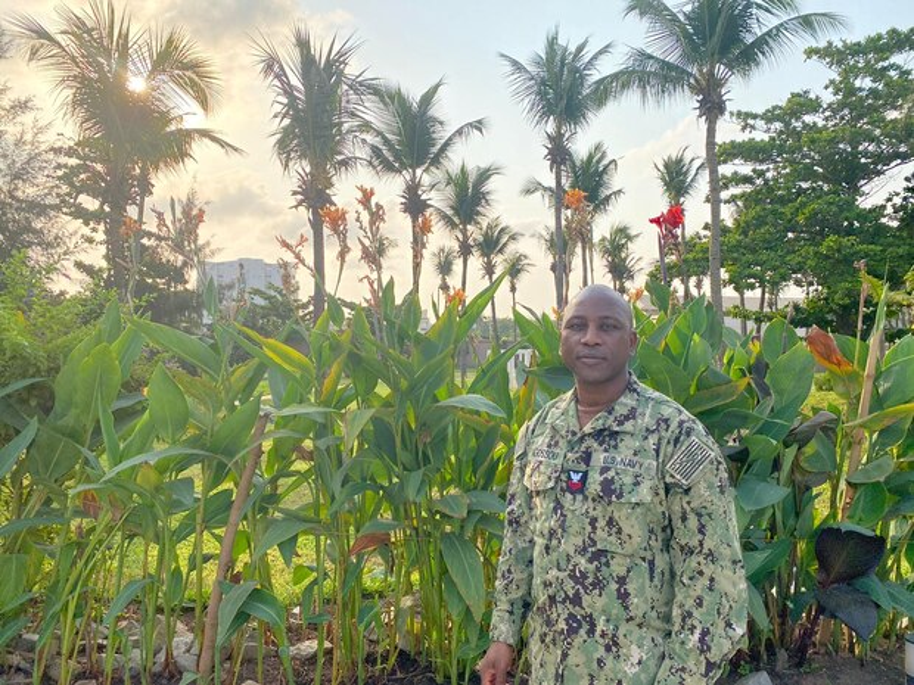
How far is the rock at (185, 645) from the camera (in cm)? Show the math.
Opposite edges: (172, 643), (197, 643)
True span ≈ 8.2 cm
Apparent span = 197 - 172 = 25 px
Focal length ≈ 730 px
Depth = focal length × true span / apparent span = 730 × 8.2 / 25 = 239.4 cm
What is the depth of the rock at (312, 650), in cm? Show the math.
Opposite edges: (290, 656), (331, 643)
True span ≈ 15.1 cm
Apparent span = √((331 - 290)² + (656 - 643)²) = 43 px
Depth = focal length × true span / apparent span = 730 × 15.1 / 43 = 256.3 cm
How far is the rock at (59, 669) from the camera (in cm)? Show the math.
Opposite edges: (47, 664), (77, 675)
True span ≈ 10.3 cm
Apparent span = √((77 - 47)² + (675 - 664)²) = 32 px
Depth = focal length × true span / apparent span = 730 × 10.3 / 32 = 235.0 cm
